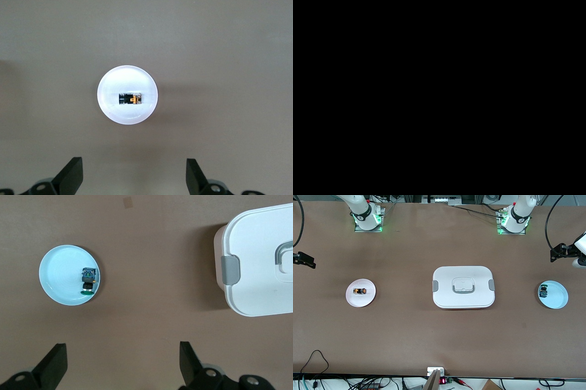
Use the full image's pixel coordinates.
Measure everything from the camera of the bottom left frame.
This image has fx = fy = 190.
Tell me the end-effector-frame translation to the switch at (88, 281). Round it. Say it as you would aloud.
Thirteen centimetres to the left / zero centimetres up / thirty-nine centimetres forward.
